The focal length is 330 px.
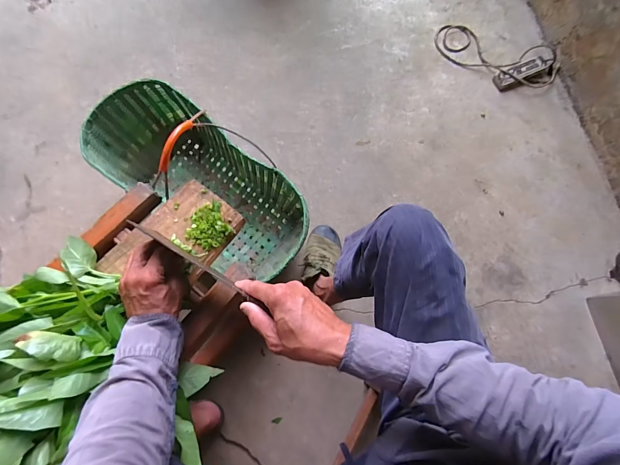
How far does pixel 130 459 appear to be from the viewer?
312mm

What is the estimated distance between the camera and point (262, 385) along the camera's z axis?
85.7cm

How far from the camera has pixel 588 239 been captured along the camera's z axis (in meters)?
1.020

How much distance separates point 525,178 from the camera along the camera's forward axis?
3.390 ft

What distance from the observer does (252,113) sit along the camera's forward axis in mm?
1075

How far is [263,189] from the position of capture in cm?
91.7

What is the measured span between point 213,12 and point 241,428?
137.3 centimetres

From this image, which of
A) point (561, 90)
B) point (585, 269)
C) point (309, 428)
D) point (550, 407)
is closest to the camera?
point (550, 407)

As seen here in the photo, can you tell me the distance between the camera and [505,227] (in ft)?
3.303

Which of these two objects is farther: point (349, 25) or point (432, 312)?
point (349, 25)

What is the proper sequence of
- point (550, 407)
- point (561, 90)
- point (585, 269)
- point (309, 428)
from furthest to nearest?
point (561, 90), point (585, 269), point (309, 428), point (550, 407)

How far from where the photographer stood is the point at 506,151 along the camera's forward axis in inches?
41.99

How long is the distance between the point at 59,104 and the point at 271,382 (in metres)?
1.094

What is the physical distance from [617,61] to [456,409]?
3.924 feet

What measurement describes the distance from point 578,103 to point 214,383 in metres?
1.434

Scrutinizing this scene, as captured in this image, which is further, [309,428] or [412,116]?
[412,116]

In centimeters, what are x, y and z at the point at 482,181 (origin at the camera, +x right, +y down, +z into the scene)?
(55.2, -16.4, 104.4)

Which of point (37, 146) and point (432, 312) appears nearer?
point (432, 312)

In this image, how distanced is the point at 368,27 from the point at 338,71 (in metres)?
0.233

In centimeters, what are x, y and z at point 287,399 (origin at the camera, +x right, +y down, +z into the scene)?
(-5.8, 43.7, 85.4)

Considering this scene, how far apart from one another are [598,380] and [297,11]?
154.5 centimetres

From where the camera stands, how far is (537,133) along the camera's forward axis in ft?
3.648

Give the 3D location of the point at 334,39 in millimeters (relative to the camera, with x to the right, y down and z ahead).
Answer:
(88, -694, 1175)
